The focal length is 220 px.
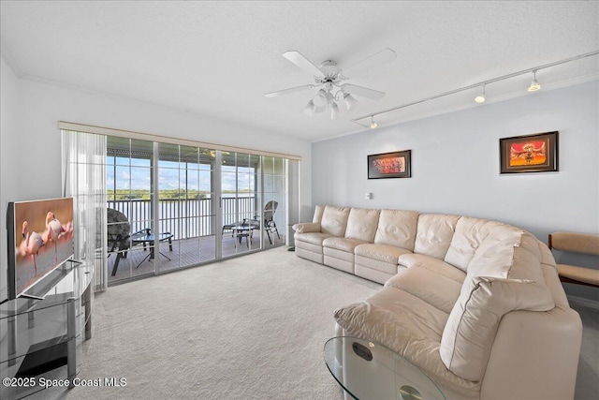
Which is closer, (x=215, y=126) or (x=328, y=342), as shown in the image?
(x=328, y=342)

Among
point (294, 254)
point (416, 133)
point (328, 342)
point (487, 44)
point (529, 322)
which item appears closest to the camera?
point (529, 322)

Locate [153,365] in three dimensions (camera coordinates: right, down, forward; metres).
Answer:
(-1.11, 1.26, 1.69)

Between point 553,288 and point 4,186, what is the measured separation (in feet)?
13.7

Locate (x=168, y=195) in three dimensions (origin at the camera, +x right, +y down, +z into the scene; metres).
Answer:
(-2.13, -0.08, 3.63)

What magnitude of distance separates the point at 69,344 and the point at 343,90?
9.95 ft

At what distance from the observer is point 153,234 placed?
3.48m

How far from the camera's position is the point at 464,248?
2.70 metres

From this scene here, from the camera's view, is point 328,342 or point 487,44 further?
point 487,44

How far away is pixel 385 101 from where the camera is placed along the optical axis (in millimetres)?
3152

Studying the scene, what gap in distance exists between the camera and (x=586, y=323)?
217cm

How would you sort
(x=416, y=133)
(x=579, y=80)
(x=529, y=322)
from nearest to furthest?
(x=529, y=322) < (x=579, y=80) < (x=416, y=133)

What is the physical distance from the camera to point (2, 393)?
4.74 ft

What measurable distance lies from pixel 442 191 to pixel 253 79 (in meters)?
3.25

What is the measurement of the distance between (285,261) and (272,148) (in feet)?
7.86

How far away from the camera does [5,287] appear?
1.94 metres

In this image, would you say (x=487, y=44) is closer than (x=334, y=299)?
Yes

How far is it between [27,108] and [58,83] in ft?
1.36

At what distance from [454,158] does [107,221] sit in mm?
5084

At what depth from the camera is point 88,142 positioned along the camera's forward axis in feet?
9.17

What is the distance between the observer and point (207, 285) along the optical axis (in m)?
3.10

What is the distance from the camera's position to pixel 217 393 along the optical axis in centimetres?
146

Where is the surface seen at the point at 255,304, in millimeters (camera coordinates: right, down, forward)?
(-518, 1222, 2588)
